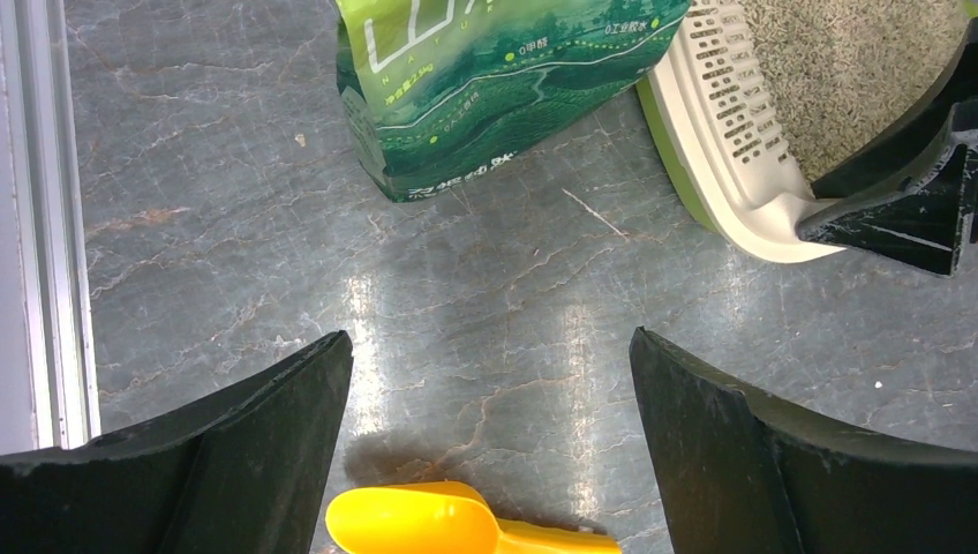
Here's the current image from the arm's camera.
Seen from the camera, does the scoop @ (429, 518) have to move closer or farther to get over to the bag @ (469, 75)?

closer

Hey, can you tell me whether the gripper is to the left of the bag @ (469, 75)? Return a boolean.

false

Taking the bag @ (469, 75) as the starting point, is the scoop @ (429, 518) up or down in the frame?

down

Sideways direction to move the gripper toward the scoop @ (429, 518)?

left

